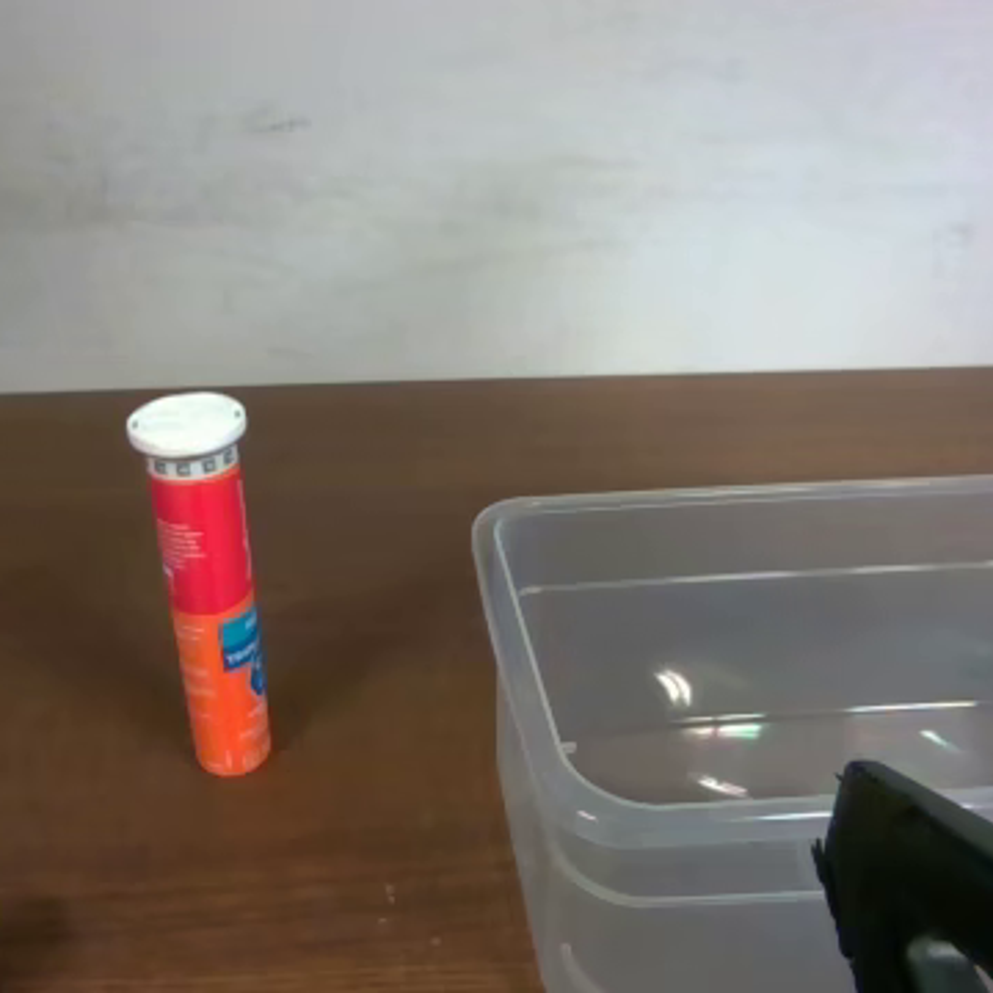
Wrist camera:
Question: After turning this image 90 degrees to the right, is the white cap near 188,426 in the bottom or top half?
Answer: Top.

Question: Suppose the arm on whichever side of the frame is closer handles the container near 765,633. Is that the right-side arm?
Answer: Yes.

